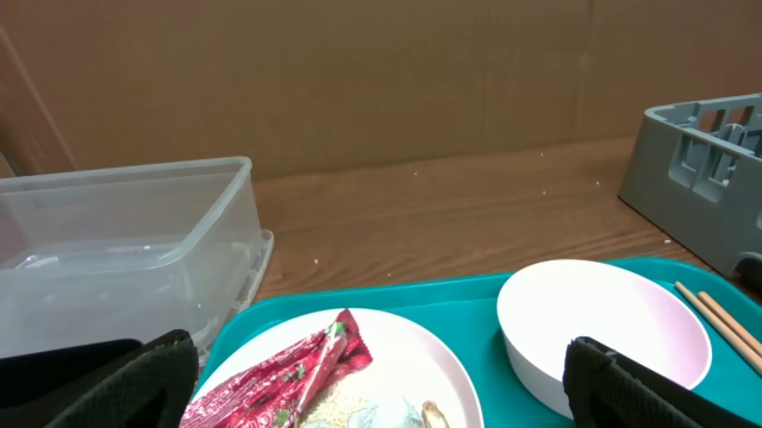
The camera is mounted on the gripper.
I need the approach-axis distance from the fingertips to the scrap-filled plate at pixel (x=413, y=375). [mm]
The scrap-filled plate at pixel (x=413, y=375) is 123mm ahead.
Lining up with the scrap-filled plate at pixel (x=413, y=375) — what's the left/right and up/down move for the gripper (mm)?
Jog 23mm right and 147mm down.
Is the bowl at pixel (x=567, y=299) to your left, gripper-wise?
No.
how much to move the arm left or right and up or down so it lines up with the red wrapper at pixel (x=260, y=400)
[mm]
73mm left and 130mm down in the tool frame.
